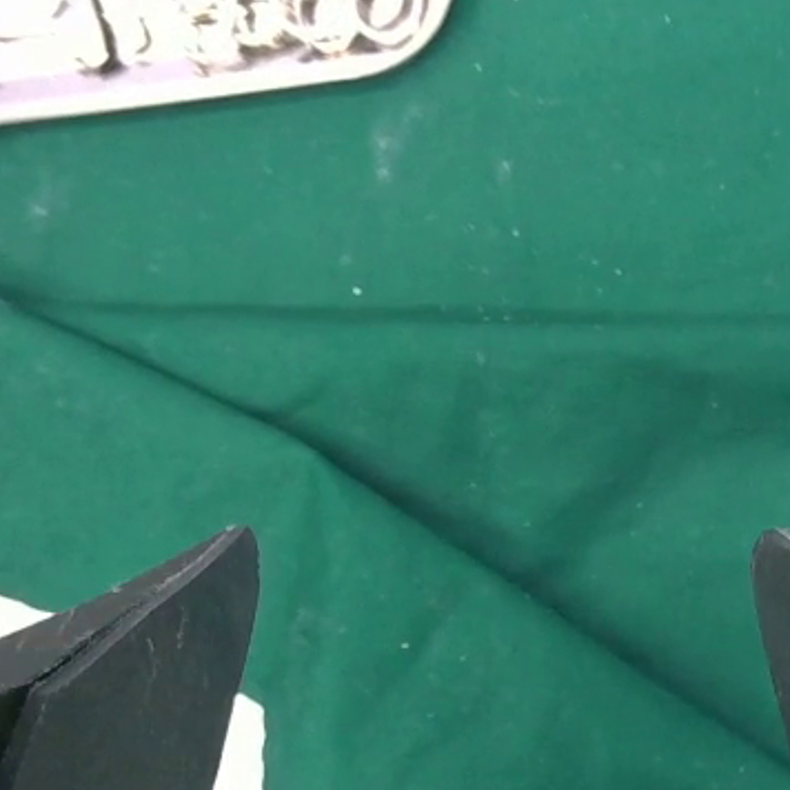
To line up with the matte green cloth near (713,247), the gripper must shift right.
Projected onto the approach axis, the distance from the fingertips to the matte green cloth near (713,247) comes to 0.151 m.
